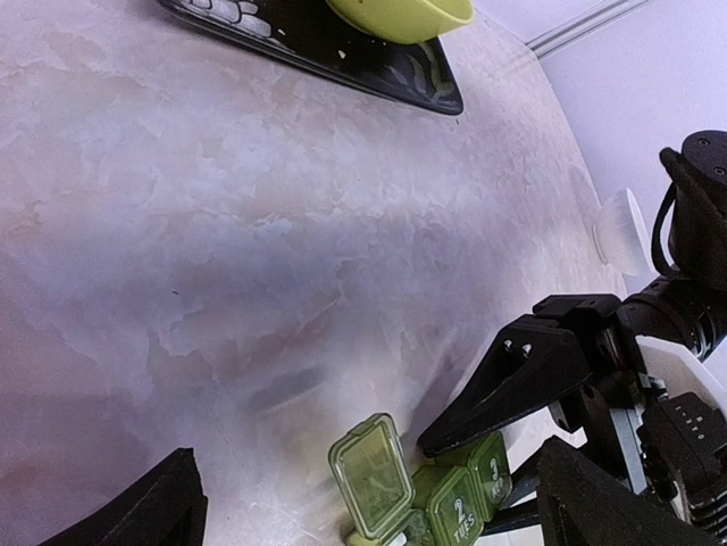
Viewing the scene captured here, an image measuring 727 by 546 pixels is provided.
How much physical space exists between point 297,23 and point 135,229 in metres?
0.137

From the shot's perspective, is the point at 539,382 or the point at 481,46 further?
the point at 481,46

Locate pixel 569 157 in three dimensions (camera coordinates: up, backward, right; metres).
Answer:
(0.162, -0.497, 0.287)

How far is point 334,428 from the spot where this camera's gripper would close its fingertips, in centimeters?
5.4

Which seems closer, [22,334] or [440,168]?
[22,334]

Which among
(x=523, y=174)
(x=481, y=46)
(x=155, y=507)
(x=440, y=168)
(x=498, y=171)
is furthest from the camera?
(x=481, y=46)

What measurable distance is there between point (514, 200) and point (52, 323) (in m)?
0.315

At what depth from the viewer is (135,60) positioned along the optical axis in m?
0.125

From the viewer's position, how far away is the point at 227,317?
130 millimetres

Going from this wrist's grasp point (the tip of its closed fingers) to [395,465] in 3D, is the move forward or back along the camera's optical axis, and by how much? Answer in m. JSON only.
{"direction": "forward", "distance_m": 0.036}

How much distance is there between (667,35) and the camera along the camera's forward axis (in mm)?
465

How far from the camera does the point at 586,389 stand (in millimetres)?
152

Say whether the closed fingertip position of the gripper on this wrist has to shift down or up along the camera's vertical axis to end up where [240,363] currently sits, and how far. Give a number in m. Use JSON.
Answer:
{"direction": "up", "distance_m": 0.021}

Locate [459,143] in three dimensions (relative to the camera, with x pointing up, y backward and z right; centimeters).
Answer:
(9.3, -27.3, 6.8)

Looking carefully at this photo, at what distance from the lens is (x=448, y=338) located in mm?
205

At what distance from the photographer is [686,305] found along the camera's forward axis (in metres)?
0.156

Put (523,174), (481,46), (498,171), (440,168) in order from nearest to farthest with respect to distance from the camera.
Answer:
(440,168) < (498,171) < (523,174) < (481,46)

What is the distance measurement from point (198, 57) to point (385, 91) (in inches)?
3.79

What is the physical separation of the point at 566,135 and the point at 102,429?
2.052 ft

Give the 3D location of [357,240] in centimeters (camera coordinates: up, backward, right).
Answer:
(1.5, -18.0, -0.4)

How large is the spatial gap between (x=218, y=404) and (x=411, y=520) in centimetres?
8.2

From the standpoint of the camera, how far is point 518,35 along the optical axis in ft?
1.929

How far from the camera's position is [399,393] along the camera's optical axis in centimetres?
17.2

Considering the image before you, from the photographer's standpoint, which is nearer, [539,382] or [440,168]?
[539,382]

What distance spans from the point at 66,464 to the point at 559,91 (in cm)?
81.7

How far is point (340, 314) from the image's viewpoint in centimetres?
16.3

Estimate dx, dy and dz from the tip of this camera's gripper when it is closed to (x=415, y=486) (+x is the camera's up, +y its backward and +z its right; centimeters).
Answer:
(-3.6, -5.3, 1.9)
